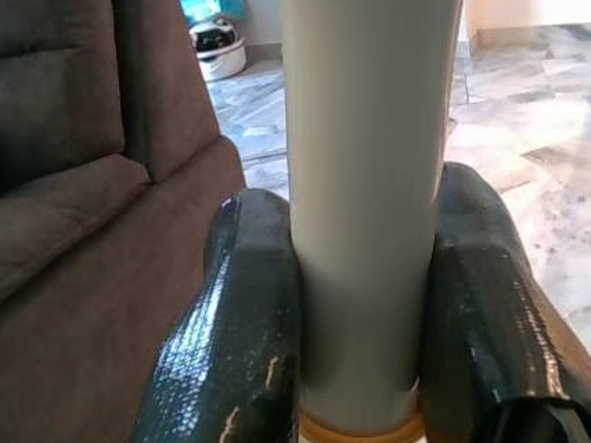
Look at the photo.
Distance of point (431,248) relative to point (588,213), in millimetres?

~1392 millimetres

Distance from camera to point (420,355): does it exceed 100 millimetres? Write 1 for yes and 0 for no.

0

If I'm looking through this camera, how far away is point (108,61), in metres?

0.844 metres or so.

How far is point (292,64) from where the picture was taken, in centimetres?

6.5 centimetres or so.

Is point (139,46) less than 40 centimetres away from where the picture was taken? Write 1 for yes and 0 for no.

0

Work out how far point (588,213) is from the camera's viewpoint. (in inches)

51.0 inches, roughly.

